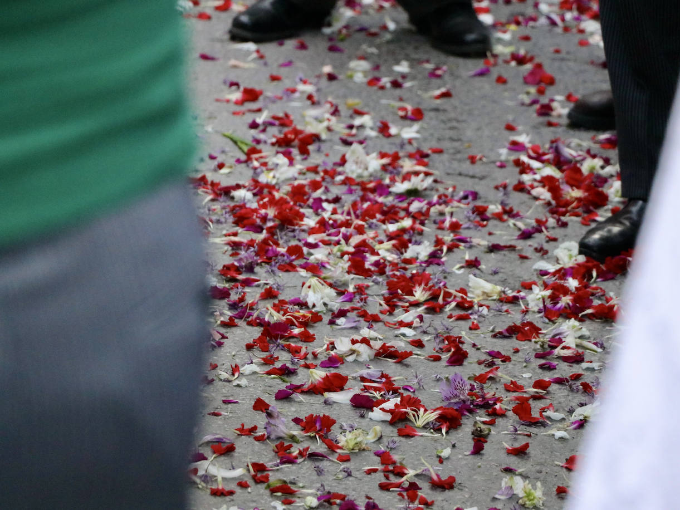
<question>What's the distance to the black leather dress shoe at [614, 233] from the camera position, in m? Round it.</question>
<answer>Approximately 2.8 m.</answer>
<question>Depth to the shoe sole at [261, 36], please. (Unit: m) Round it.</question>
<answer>Approximately 4.2 m.</answer>
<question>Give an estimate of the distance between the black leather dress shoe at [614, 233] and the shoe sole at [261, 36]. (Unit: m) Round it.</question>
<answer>Approximately 1.7 m.</answer>
